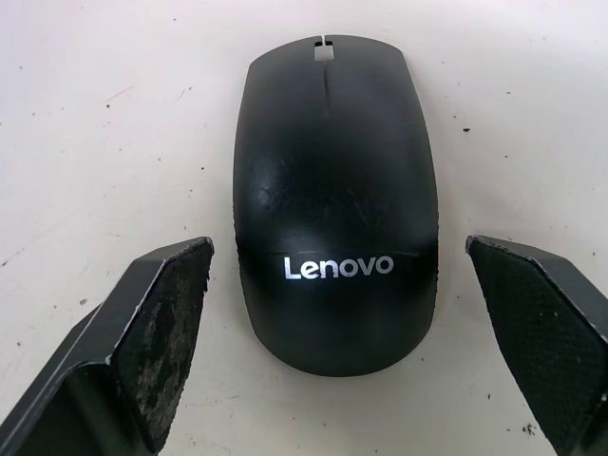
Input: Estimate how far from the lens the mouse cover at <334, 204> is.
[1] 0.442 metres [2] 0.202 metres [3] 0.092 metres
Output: [3] 0.092 metres
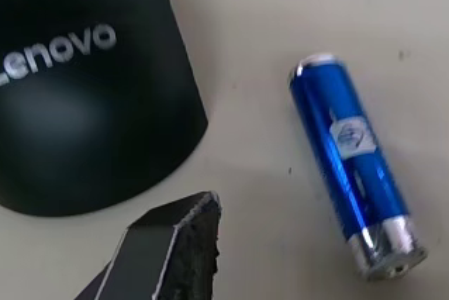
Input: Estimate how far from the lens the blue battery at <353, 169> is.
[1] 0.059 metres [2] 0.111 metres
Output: [2] 0.111 metres
